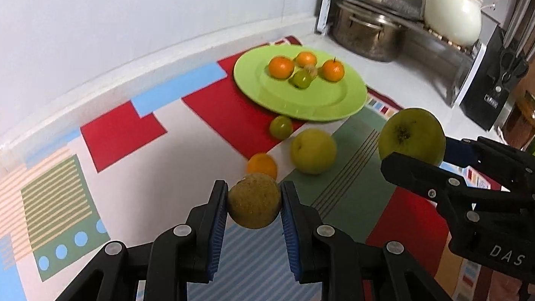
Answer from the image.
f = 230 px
### Which way, up or down in the image, would the green plate located at x=328, y=106 have to slide to end up at the orange located at x=262, y=165?
down

### Answer up or down. In the frame, which way is the small brownish-yellow fruit located at x=254, y=201 from the small green fruit located at x=281, y=127?
down

### Taking the small brownish-yellow fruit located at x=254, y=201 as the reference, is the orange located at x=262, y=165 farther or closer from the camera's point of view?
farther

### So to get the small brownish-yellow fruit located at x=254, y=201 to the yellow-green apple, are we moving it closer to the camera or farther from the camera?
farther

### The small brownish-yellow fruit located at x=254, y=201 is staying where it is; to get the green plate located at x=328, y=106 there, must it go farther from the camera or closer to it?
closer

### Is the small brownish-yellow fruit located at x=254, y=201 at a larger or smaller distance from the camera than the small green fruit located at x=281, y=127? Say farther or closer.
closer

### Is a gripper opening of 0.06 m wide enough to fit around the small brownish-yellow fruit located at x=254, y=201?
Yes

